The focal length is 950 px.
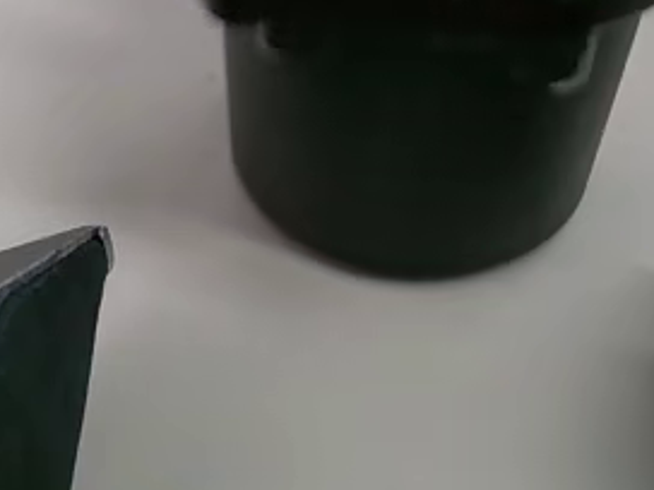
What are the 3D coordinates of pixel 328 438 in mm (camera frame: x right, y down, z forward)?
(0, 20, 100)

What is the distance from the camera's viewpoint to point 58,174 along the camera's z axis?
0.405ft

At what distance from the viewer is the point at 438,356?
0.351 feet

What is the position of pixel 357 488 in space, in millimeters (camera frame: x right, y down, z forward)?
(3, 24, 96)

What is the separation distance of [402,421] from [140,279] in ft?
0.12

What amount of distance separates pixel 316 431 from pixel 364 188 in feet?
0.09

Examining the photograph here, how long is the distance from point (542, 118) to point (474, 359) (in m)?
0.03

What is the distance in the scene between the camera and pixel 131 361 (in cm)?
10.5

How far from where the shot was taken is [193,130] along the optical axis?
12.9cm

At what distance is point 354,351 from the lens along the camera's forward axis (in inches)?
4.22

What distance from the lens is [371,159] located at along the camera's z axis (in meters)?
0.10

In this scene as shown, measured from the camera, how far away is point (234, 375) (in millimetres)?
105

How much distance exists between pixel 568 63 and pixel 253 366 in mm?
47

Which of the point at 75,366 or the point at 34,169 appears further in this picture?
the point at 34,169

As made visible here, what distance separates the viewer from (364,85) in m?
0.09

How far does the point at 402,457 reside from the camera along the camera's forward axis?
99 mm

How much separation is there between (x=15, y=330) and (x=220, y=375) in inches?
1.32

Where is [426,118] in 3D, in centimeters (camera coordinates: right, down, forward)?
(1.0, -1.2, 9.2)

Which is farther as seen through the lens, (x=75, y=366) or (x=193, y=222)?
(x=193, y=222)
